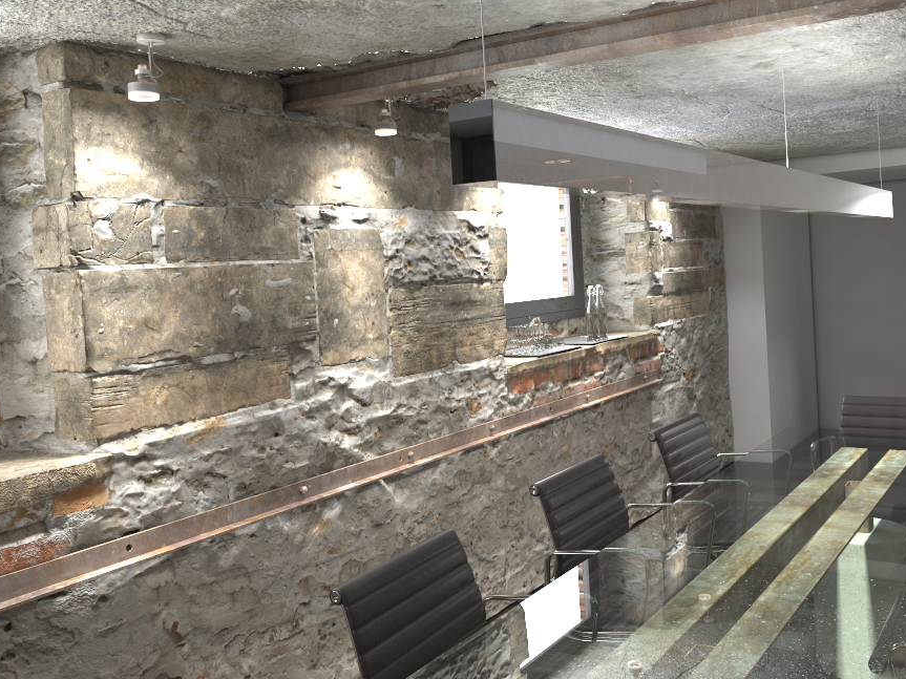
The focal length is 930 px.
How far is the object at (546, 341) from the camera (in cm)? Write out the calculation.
Opposite edges: (532, 346), (562, 339)
Physical span ~ 15.8 cm
Span in the image = sqrt((562 - 532)**2 + (346 - 339)**2) = 31 px
Distance = focal length * physical span / span in the image = 930 * 15.8 / 31 = 474.0 cm
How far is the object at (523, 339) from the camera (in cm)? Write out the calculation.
Opposite edges: (505, 346), (545, 346)
Physical span ~ 19.5 cm
Span in the image = 545 - 505 = 40 px
Distance = focal length * physical span / span in the image = 930 * 19.5 / 40 = 453.4 cm
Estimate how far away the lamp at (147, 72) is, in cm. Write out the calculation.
Opposite edges: (150, 32), (142, 102)
Physical span ~ 18.2 cm
Span in the image = sqrt((150 - 142)**2 + (102 - 32)**2) = 70 px
Distance = focal length * physical span / span in the image = 930 * 18.2 / 70 = 241.8 cm
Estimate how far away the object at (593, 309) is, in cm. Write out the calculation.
Opposite edges: (592, 285), (593, 338)
Physical span ~ 29.1 cm
Span in the image = sqrt((593 - 592)**2 + (338 - 285)**2) = 53 px
Distance = focal length * physical span / span in the image = 930 * 29.1 / 53 = 510.6 cm
